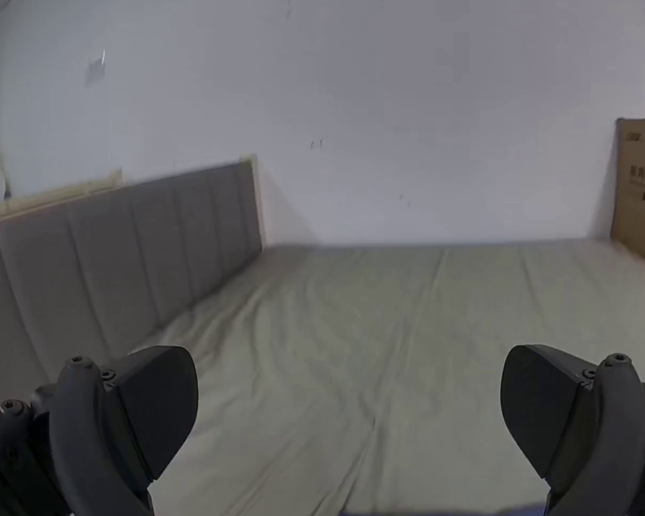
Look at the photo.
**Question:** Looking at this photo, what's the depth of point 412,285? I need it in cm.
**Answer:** 82.5 centimetres, roughly.

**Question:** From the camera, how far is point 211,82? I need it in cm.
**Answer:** It's roughly 111.9 centimetres from the lens.

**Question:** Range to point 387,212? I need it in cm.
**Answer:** About 113.3 centimetres.

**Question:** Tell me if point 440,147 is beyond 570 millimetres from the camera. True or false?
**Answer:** True.

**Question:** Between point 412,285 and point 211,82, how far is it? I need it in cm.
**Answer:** ~115.3 centimetres

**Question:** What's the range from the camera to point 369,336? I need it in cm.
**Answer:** Its depth is about 63.7 centimetres.

